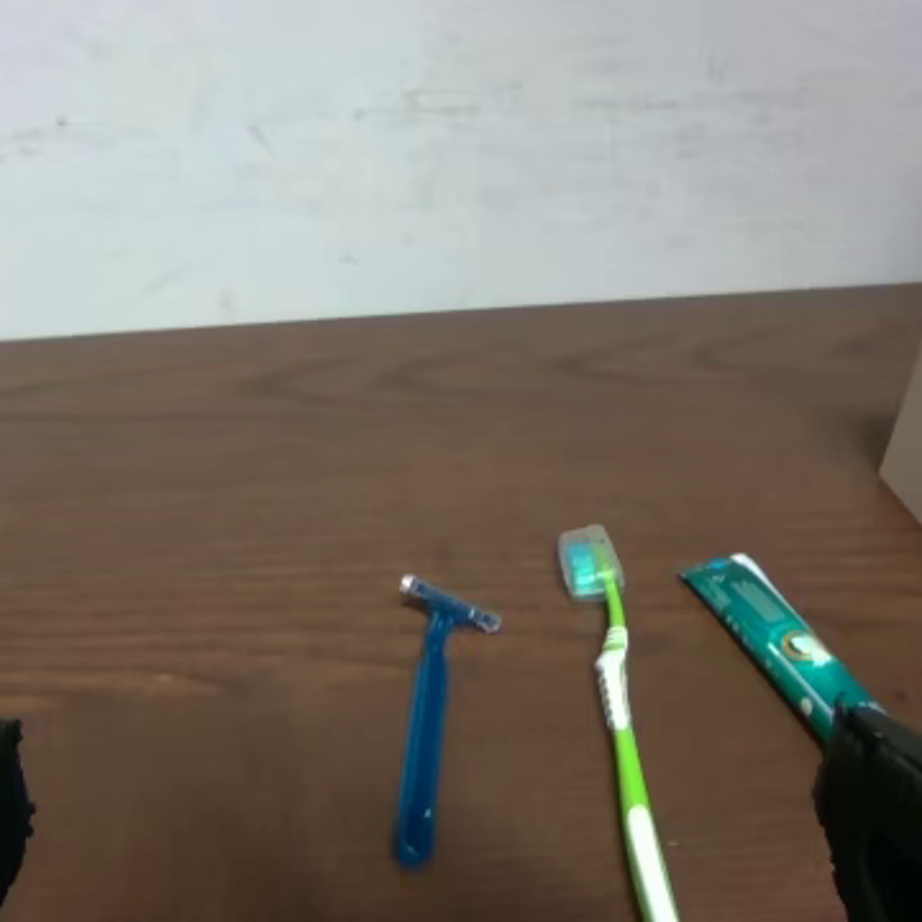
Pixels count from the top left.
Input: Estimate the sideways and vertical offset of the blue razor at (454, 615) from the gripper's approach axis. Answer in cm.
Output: The gripper should go 2.1 cm right and 13.9 cm down.
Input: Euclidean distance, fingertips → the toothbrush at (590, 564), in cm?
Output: 27.5 cm from the fingertips.
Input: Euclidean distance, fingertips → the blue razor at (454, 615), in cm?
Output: 25.6 cm from the fingertips.
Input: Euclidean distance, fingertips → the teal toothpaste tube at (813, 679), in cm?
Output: 25.3 cm from the fingertips.
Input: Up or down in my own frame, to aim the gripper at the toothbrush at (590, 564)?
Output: Move down.
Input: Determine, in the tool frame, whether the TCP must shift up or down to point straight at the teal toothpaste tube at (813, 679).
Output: Move the gripper down.
